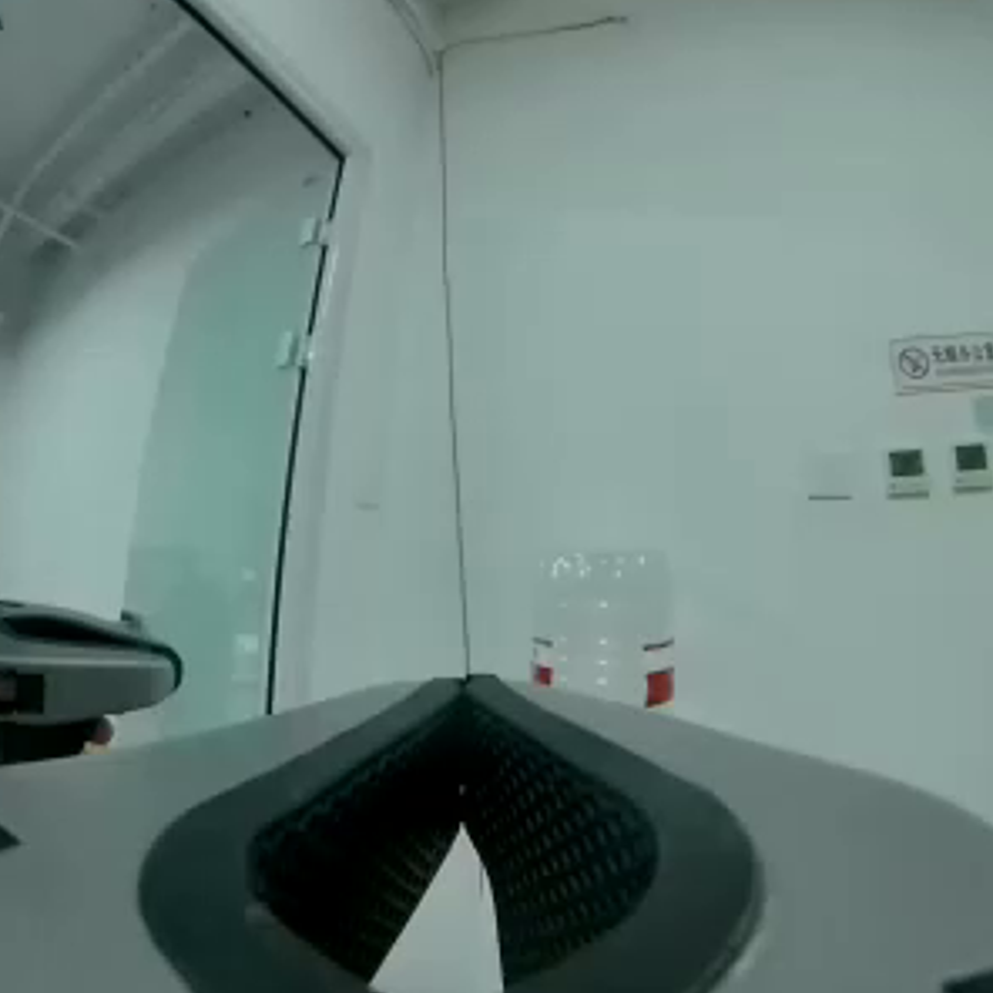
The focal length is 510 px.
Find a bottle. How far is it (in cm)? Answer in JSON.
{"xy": [605, 632], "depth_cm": 73.9}
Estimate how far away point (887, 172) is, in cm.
90.3
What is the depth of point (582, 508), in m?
1.048
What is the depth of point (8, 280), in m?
3.063
